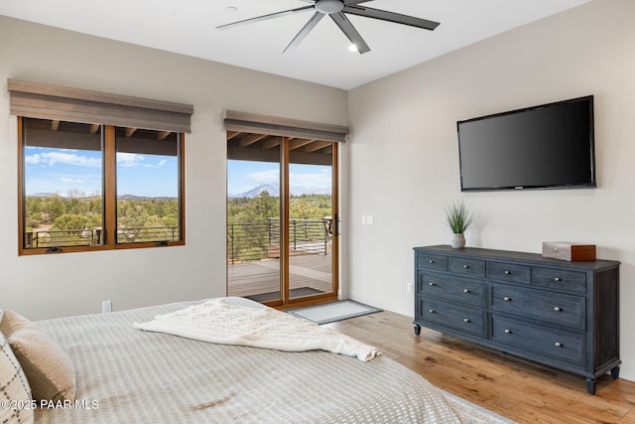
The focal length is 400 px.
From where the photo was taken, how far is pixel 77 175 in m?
3.63

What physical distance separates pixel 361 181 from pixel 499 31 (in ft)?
7.40

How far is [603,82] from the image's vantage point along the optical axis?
298cm

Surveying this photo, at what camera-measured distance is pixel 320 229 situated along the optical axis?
525 cm

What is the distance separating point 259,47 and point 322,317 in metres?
2.90

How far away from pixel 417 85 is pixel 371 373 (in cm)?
360

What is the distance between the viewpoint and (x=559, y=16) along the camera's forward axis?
3205 millimetres

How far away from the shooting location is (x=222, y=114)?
433 centimetres

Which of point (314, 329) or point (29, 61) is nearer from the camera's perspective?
point (314, 329)

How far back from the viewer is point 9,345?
52.9 inches

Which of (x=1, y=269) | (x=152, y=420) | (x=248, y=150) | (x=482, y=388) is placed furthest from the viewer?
(x=248, y=150)

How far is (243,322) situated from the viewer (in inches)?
82.5

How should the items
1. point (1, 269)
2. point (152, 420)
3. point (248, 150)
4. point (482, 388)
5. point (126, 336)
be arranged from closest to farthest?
point (152, 420) → point (126, 336) → point (482, 388) → point (1, 269) → point (248, 150)

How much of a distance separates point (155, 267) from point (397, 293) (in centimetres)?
265

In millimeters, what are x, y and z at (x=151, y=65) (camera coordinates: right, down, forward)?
(-1623, -1434, 3938)

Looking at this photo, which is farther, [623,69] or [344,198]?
[344,198]

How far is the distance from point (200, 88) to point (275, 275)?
7.45 ft

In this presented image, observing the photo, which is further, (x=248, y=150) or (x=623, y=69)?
(x=248, y=150)

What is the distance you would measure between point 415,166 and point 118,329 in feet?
10.9

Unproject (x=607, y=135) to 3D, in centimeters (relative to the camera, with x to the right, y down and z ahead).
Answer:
(213, -56, 295)

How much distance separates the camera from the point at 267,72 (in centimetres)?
467

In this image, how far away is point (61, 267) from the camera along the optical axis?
11.5 feet

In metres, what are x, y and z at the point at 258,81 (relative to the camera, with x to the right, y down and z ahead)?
(-0.68, -1.49, 4.62)
